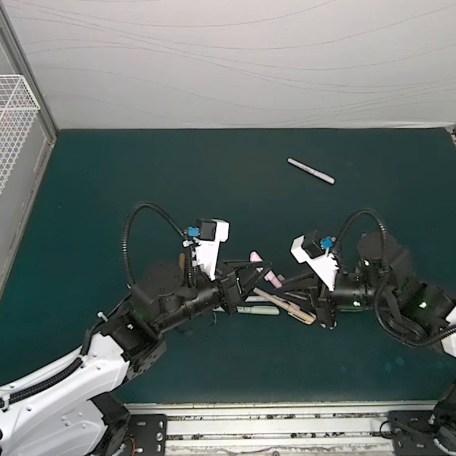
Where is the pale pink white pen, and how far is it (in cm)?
(312, 170), 115.0 cm
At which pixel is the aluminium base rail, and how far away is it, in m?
(215, 438), 0.763 m
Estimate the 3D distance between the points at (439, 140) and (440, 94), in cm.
13.9
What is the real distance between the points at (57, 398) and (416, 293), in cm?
49.5
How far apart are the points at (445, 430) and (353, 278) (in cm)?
27.1
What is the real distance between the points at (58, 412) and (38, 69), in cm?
86.0
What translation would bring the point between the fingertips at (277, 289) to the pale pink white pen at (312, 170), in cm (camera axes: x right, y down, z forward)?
12.7, -20.8, 40.0
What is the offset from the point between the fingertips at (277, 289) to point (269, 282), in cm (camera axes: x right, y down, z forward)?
-1.4, -1.6, -1.5
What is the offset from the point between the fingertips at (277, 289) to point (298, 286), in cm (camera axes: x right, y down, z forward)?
3.0, -1.7, -4.2
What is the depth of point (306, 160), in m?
1.171
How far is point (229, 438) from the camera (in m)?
0.763
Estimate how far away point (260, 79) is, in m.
1.145
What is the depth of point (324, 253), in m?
0.661
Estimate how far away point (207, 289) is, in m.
0.668
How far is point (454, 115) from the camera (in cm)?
125.0
